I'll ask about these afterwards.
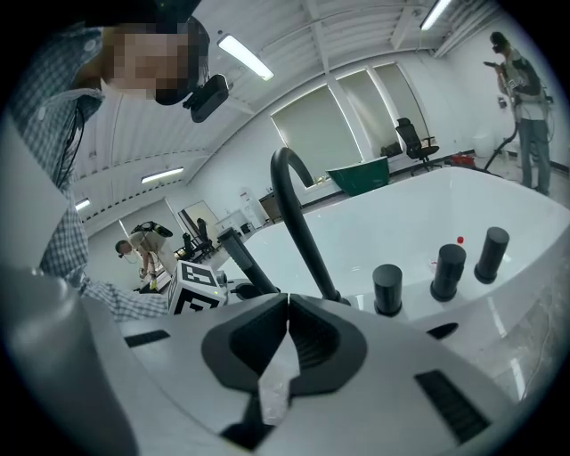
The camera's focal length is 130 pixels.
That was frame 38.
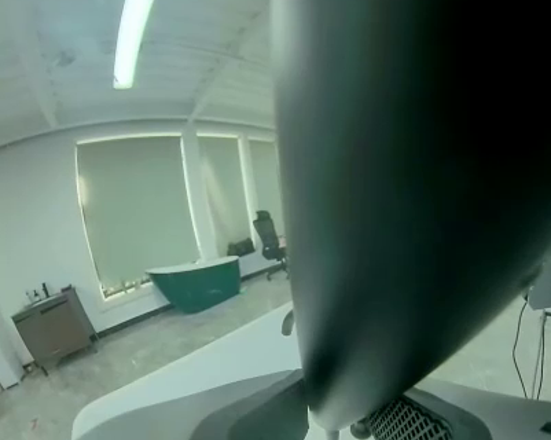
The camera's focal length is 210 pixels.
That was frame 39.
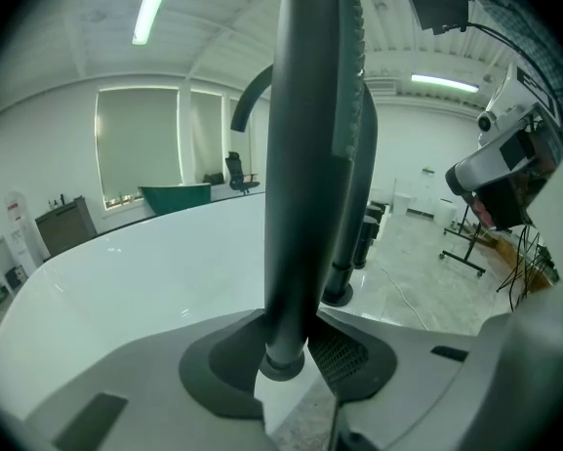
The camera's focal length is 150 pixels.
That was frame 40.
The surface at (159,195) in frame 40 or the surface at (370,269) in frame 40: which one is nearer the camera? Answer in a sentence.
Pretty sure it's the surface at (370,269) in frame 40.
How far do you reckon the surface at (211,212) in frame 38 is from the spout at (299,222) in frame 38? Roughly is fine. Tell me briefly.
approx 5.4 m
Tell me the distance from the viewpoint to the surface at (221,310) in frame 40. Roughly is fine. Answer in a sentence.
The surface at (221,310) in frame 40 sits about 0.6 m away.
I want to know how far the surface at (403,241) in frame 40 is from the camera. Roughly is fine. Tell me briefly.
Approximately 1.6 m.
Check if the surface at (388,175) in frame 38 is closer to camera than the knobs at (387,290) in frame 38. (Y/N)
N
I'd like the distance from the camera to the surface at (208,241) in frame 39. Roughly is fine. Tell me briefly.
3.6 m or so.
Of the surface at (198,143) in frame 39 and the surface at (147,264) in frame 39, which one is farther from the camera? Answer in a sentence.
The surface at (198,143) in frame 39 is deeper.
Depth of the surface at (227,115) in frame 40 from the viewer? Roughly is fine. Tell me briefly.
3.0 m, roughly.
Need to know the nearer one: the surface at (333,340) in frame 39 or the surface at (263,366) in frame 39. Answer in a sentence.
Pretty sure it's the surface at (333,340) in frame 39.
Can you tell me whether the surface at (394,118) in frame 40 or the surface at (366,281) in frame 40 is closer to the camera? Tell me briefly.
the surface at (366,281) in frame 40
